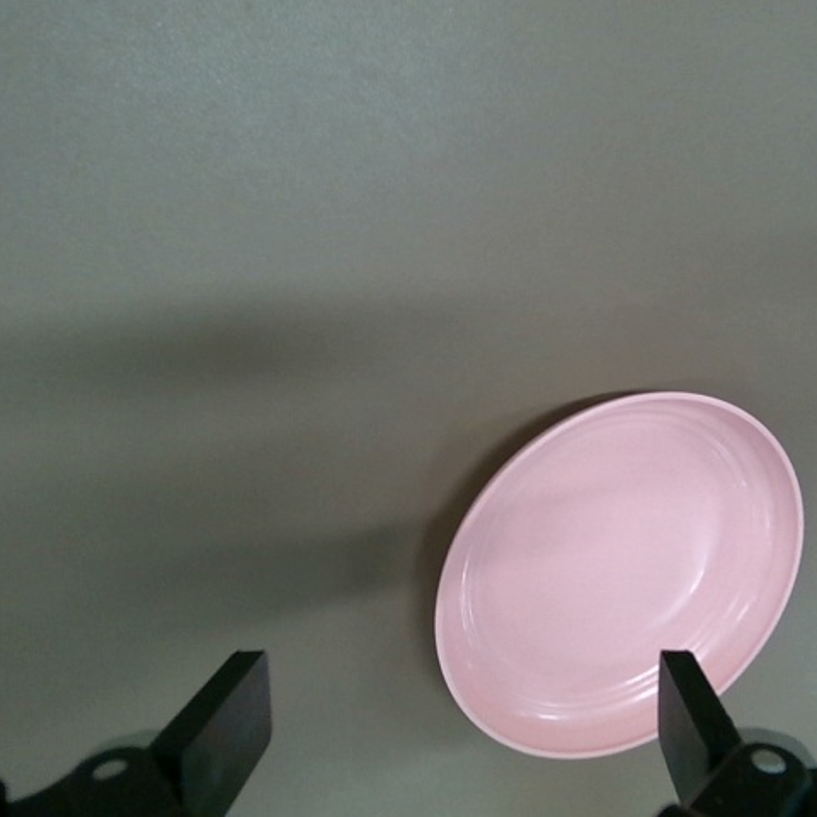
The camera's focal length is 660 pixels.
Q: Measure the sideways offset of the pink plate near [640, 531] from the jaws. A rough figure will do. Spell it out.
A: Right by seventy-seven millimetres
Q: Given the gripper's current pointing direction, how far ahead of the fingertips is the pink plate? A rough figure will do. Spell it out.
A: One hundred sixty-seven millimetres
